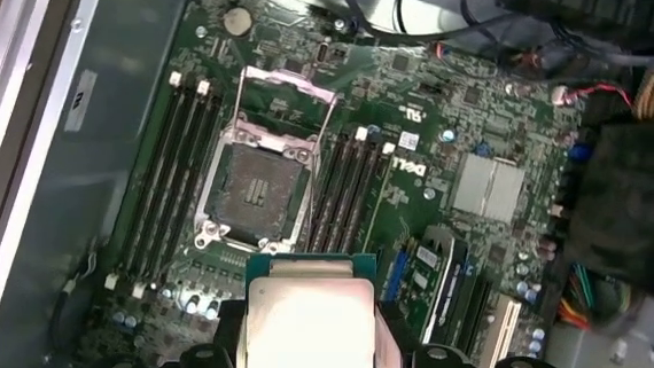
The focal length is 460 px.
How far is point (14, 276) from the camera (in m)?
0.194
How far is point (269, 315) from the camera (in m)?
0.150
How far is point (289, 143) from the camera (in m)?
0.323
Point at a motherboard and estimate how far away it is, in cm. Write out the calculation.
Position in the image: (295, 138)
Edge pixels: (135, 164), (542, 269)
Size in pixels = √((542 - 135)² + (269 - 164)²) = 420 px
Physical size ≈ 30.7 cm
Depth = focal length × physical size / size in pixels = 460 × 30.7 / 420 = 33.6 cm
